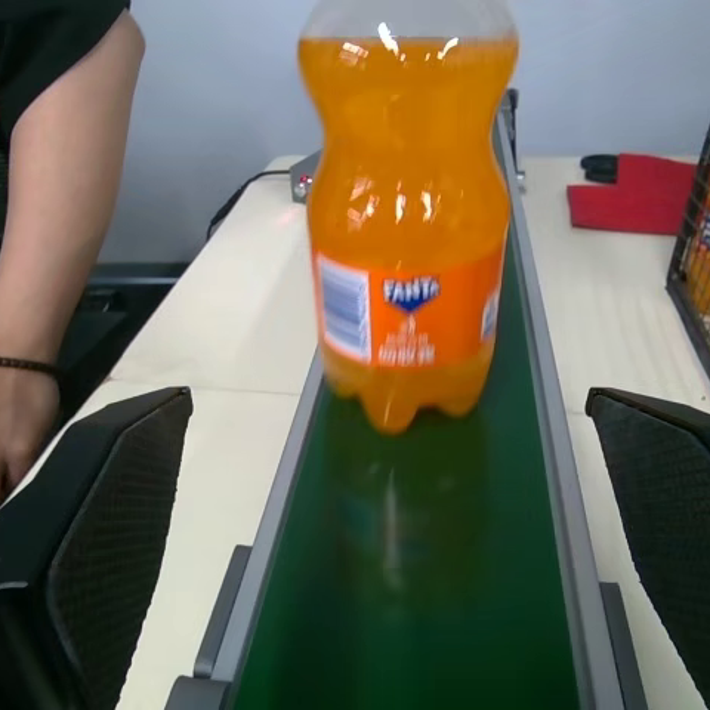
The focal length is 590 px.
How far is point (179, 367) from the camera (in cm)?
38.1
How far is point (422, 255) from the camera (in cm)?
16.3
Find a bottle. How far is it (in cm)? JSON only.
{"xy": [408, 222], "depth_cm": 16.1}
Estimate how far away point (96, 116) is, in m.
0.42
